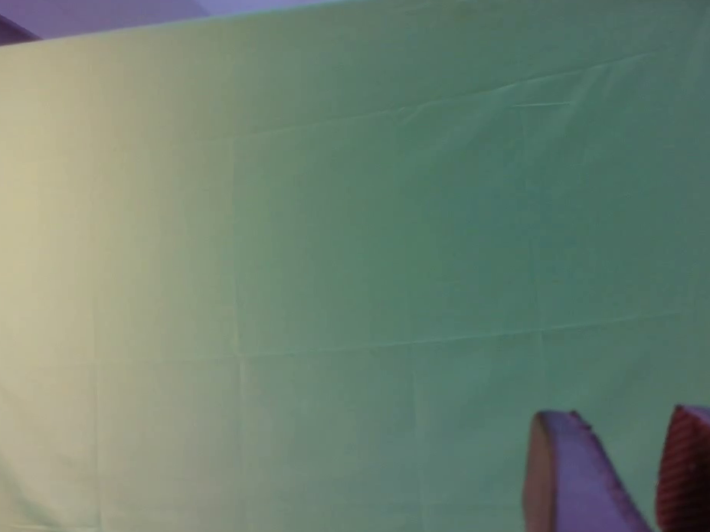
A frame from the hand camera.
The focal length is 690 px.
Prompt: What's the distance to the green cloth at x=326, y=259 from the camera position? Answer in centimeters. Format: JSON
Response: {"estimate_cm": 67.2}

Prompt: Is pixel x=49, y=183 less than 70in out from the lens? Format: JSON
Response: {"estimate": true}

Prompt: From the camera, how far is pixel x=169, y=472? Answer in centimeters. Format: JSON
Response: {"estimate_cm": 70.2}

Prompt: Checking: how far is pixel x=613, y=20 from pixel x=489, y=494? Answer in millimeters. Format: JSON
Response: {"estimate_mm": 433}

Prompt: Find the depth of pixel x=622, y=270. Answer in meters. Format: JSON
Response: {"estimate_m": 0.599}

